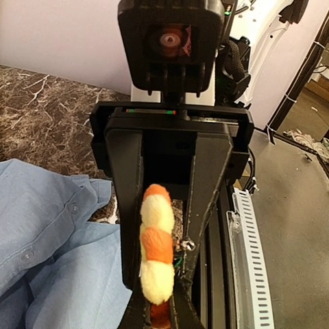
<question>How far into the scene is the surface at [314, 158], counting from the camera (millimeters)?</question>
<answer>781 mm</answer>
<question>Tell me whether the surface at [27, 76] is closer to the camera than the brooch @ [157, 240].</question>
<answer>nope</answer>
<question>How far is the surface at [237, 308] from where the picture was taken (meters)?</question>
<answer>0.286 m</answer>
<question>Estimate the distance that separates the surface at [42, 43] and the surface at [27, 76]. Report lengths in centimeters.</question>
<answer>14.6 cm</answer>
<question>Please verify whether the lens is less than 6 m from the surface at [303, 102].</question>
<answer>yep</answer>
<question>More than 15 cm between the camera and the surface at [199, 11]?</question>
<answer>nope</answer>
